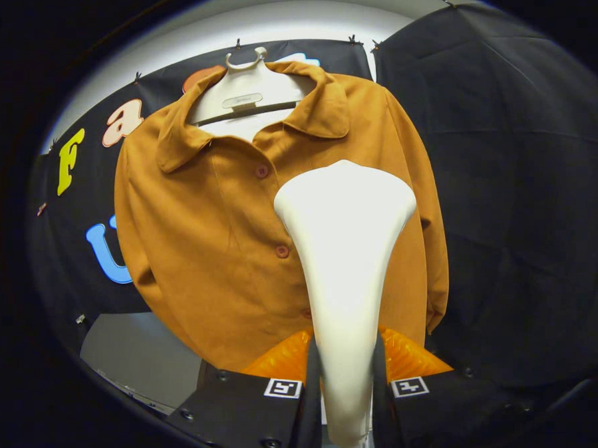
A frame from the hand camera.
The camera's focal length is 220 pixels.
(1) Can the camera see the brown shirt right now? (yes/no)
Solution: Yes.
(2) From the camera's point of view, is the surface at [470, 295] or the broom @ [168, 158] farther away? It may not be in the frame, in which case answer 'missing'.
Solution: missing
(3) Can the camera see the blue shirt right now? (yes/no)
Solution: No.
